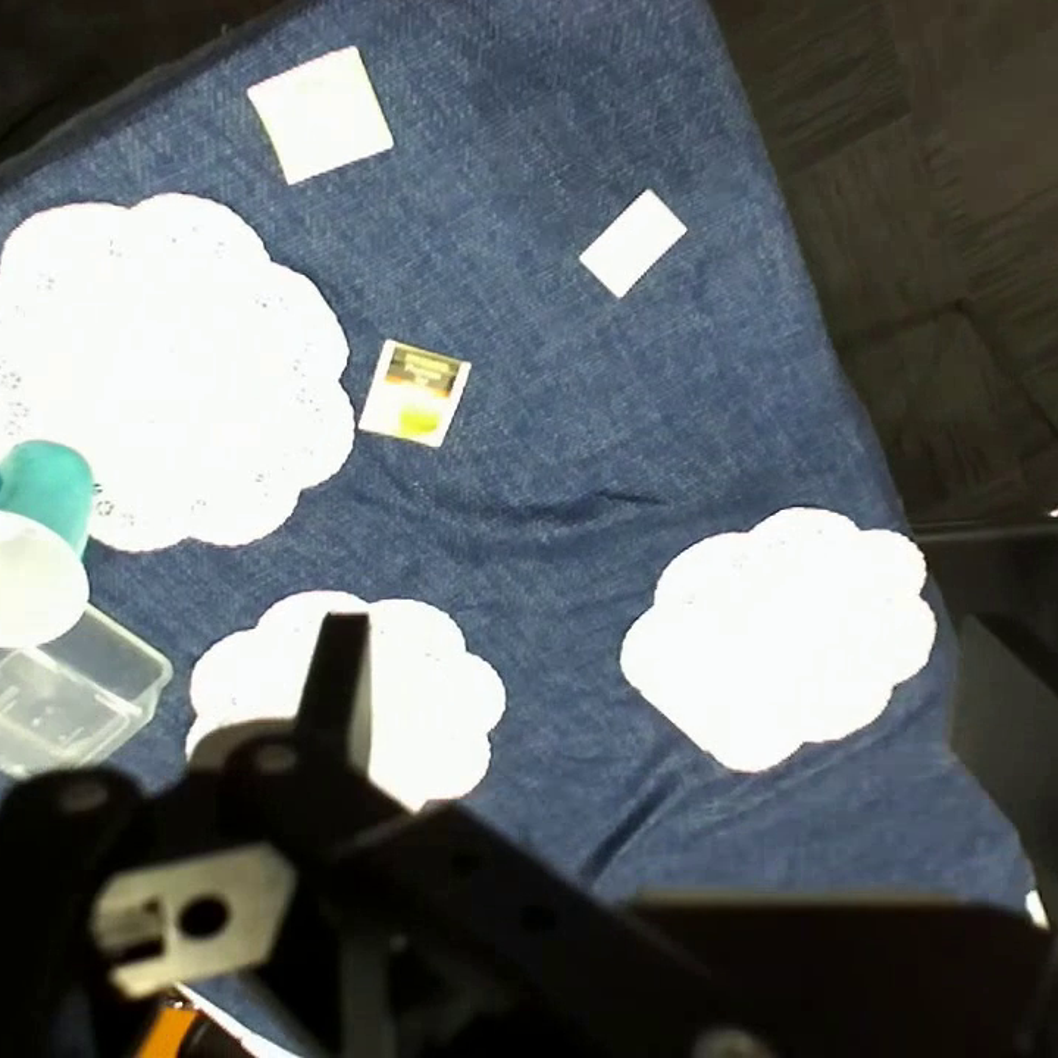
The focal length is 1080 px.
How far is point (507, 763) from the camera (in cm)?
89.5
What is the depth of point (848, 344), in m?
1.61
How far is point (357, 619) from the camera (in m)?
0.15
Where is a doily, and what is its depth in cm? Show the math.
Position in the image: (150, 350)
Edges: (0, 253), (313, 484)
Apparent size = sqrt((313 - 0)^2 + (484 - 253)^2) = 389 px
Actual size: about 24.0 cm
Depth = focal length * actual size / apparent size = 1080 * 24.0 / 389 = 66.6 cm
